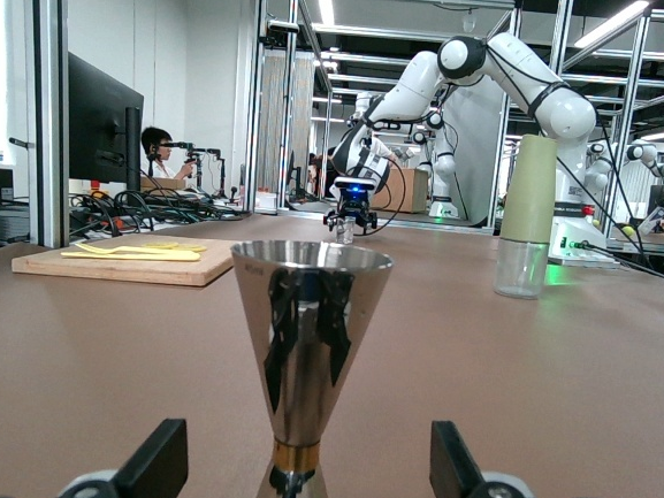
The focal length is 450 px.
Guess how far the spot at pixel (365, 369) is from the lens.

33.7 centimetres

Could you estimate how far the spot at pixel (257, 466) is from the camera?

20.8 centimetres

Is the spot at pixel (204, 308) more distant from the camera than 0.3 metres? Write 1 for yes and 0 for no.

1

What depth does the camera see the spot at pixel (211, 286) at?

56.2 centimetres

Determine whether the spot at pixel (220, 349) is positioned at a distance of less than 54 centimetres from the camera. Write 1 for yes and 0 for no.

1

